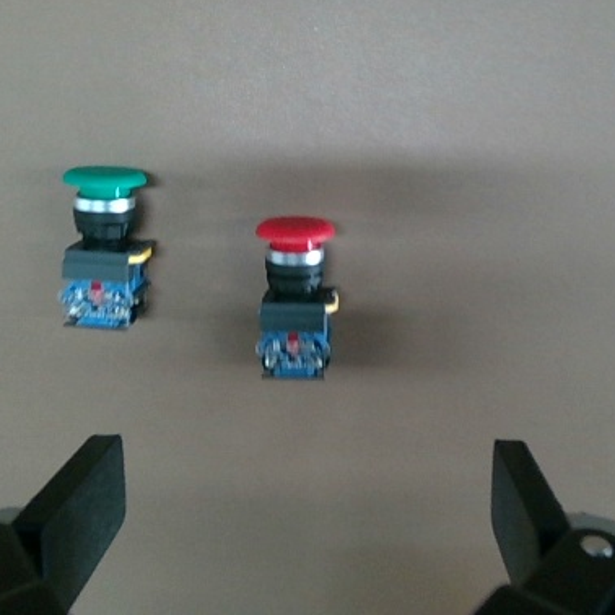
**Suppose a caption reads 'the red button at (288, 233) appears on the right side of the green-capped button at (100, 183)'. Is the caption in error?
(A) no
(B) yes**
A

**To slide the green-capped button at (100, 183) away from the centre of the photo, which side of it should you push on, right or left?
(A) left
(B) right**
B

